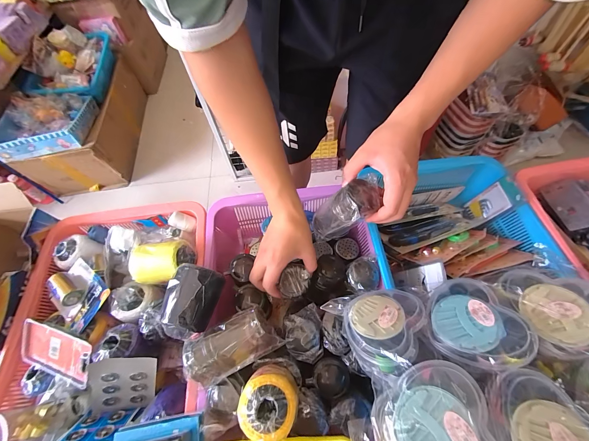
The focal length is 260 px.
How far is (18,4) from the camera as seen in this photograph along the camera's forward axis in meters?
1.11

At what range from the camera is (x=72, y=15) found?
1.21 metres

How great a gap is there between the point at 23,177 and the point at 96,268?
1.04 meters

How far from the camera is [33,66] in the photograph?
1104 mm

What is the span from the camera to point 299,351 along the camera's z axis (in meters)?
0.40

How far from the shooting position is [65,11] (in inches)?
47.17

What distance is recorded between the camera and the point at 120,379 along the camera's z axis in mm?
386

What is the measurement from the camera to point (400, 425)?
0.23m

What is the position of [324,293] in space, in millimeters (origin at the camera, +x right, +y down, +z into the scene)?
(61, 150, 526)

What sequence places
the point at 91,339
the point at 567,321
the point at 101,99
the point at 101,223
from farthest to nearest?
the point at 101,99
the point at 101,223
the point at 91,339
the point at 567,321

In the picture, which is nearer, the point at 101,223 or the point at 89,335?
the point at 89,335

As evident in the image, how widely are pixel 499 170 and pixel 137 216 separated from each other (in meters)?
0.73

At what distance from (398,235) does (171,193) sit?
1.09 metres

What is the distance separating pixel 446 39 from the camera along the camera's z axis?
1.031 ft

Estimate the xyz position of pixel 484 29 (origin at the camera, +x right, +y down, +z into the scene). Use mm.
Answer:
(203, -205, 274)

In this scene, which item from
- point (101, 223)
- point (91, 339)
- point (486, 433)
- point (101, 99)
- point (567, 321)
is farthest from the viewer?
point (101, 99)

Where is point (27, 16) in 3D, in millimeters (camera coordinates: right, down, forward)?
(-1163, -890, 1113)

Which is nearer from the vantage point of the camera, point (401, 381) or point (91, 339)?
point (401, 381)

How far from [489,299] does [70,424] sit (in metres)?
0.62

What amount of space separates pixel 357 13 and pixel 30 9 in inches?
62.94

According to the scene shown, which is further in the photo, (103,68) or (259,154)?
(103,68)

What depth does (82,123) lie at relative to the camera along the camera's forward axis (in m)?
1.06

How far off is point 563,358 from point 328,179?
41.00 inches
